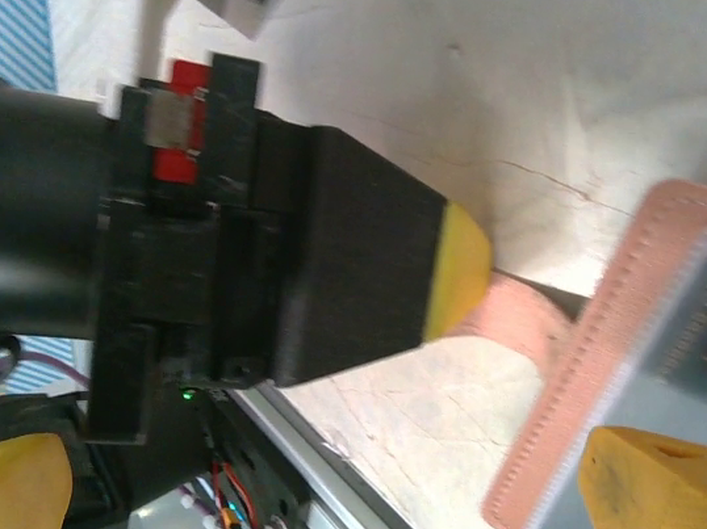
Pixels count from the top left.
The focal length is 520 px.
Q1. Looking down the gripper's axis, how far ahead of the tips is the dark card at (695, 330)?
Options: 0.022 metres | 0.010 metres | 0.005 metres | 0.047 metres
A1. 0.022 metres

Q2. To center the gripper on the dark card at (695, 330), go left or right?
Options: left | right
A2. right

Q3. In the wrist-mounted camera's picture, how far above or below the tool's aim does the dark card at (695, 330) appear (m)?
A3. Up: 0.014 metres.

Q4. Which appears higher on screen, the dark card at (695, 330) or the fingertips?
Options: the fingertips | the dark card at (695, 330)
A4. the dark card at (695, 330)

